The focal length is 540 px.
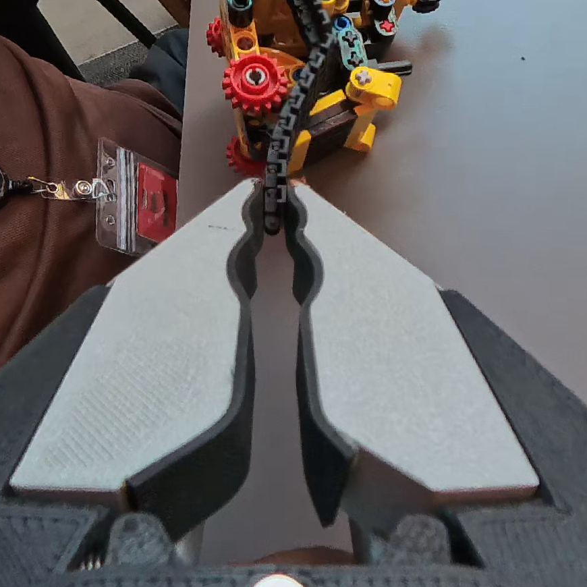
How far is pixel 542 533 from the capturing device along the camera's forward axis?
6.4cm

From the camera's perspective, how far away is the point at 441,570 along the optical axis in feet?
0.187

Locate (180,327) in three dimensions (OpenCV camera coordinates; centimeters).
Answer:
(-1.8, 0.5, 8.8)

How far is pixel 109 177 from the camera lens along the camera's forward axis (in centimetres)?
30.8

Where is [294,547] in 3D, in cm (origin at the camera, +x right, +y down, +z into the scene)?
(0.0, 7.2, 16.7)

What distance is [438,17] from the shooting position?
19.2cm

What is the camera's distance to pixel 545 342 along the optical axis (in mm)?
153

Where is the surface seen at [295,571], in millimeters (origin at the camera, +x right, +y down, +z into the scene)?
(0, 26, 56)

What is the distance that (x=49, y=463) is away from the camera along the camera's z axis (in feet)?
0.225

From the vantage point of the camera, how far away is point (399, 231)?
0.178 meters

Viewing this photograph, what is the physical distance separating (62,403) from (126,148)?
1.024 feet

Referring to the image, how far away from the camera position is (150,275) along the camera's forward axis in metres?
0.098

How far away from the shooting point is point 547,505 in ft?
0.220
